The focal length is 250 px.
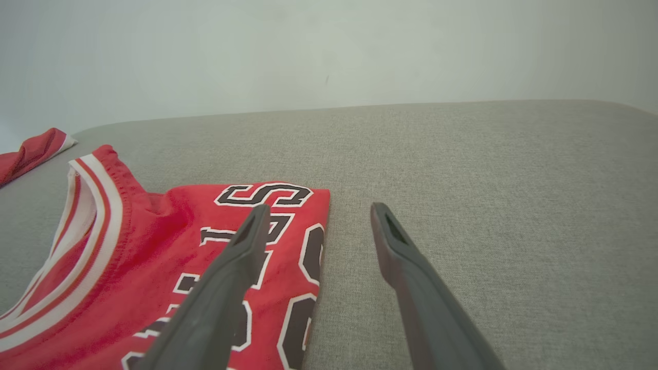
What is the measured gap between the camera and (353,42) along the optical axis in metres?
0.469

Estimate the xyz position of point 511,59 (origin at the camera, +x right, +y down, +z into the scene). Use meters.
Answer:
(0.332, -0.262, 0.441)

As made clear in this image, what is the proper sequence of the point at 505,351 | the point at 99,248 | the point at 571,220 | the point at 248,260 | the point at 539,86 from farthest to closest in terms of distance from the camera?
the point at 539,86, the point at 571,220, the point at 99,248, the point at 505,351, the point at 248,260

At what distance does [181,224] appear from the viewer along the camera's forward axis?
0.611 feet

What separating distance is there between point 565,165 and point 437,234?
157mm

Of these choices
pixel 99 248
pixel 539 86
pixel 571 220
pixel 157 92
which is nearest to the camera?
pixel 99 248

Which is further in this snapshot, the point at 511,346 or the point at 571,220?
the point at 571,220

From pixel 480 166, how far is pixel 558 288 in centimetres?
12.3

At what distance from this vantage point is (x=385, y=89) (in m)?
0.513

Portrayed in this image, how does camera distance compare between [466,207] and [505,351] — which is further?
[466,207]

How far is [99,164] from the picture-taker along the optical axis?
19.5 centimetres

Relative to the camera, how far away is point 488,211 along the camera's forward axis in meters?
0.195

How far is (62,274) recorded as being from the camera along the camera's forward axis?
163 mm

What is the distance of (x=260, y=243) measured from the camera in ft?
0.307

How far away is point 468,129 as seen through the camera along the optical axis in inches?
11.37

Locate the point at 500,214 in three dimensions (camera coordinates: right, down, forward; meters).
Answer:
(0.133, 0.008, 0.191)

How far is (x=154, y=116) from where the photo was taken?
64.5cm

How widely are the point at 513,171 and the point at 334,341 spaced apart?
0.214 meters

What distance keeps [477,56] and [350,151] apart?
36.9 centimetres

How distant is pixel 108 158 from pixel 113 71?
0.588m

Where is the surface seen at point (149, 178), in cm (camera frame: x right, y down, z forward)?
(-20.8, -2.9, 28.4)

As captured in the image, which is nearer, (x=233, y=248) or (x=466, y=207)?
(x=233, y=248)

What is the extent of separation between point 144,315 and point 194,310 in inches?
4.58
